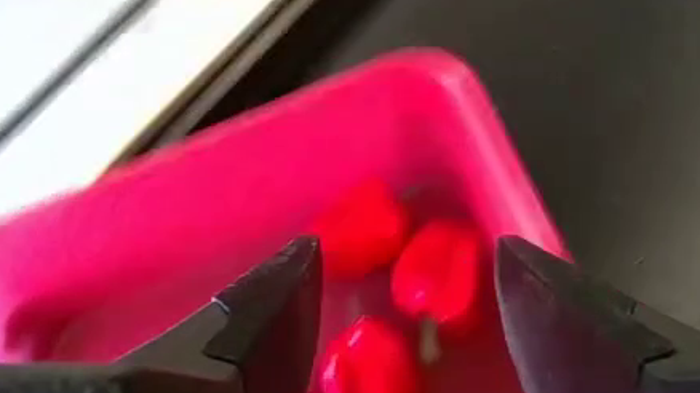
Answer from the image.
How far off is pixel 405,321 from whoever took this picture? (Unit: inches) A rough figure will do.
7in

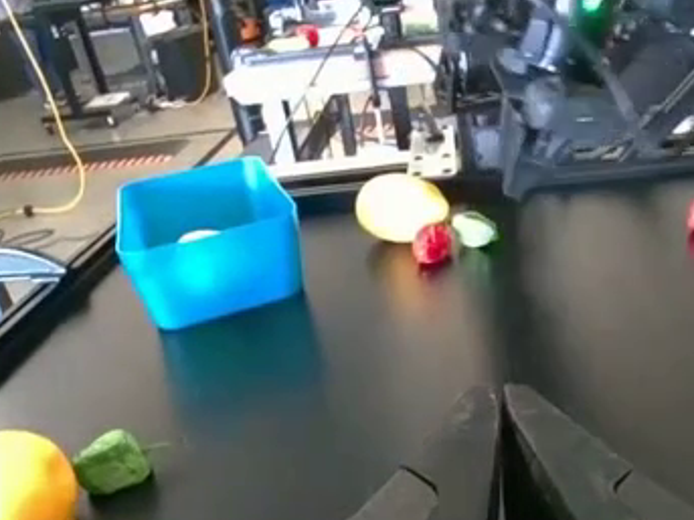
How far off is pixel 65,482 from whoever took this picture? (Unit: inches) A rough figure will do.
12in

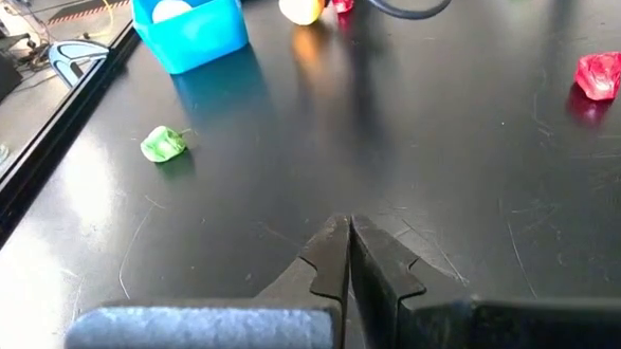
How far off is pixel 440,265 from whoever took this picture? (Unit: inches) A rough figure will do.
7in

